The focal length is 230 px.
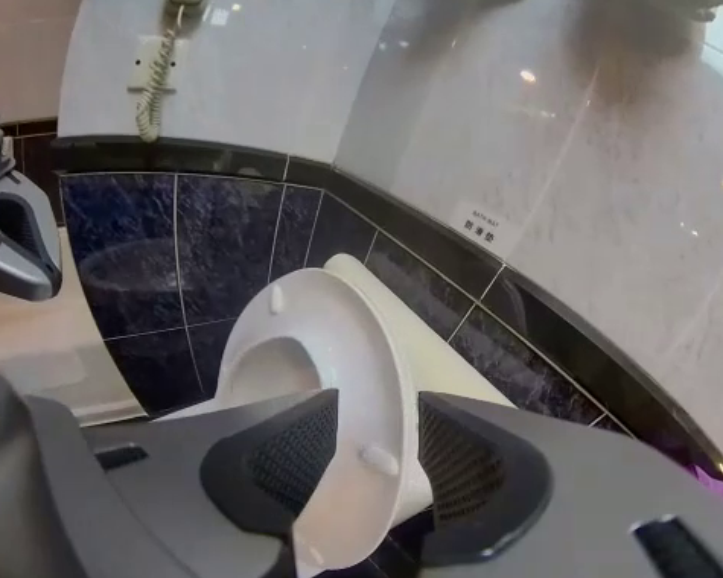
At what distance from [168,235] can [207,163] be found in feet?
0.565

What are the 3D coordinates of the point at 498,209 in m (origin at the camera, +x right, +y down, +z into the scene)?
(0.179, -0.105, 0.261)

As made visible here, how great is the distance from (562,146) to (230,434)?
36.8cm

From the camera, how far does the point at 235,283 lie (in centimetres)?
58.1

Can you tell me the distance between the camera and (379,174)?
0.412m

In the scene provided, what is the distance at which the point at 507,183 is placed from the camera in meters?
0.245

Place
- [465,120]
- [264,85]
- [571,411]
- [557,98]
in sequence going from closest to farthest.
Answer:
[557,98] < [571,411] < [465,120] < [264,85]

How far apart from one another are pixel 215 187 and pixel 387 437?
518 millimetres

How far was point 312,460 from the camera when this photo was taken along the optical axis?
0.288 ft

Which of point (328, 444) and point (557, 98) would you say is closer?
point (328, 444)

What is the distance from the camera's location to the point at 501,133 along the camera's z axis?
0.771 feet

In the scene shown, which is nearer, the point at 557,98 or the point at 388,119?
the point at 557,98

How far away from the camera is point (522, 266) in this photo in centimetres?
24.9

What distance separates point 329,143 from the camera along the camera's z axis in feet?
1.597

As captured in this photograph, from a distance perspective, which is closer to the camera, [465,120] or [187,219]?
[465,120]

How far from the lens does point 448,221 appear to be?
0.320 metres

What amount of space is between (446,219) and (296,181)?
0.368 meters

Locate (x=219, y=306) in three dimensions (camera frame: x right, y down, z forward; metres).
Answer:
(-0.395, 0.051, 0.593)

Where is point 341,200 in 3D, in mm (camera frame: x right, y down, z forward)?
(-48, -207, 512)

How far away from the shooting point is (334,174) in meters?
0.519

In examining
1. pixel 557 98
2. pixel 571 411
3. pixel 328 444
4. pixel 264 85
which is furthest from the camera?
pixel 264 85

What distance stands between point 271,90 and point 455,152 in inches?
14.57

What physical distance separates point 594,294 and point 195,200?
667 mm
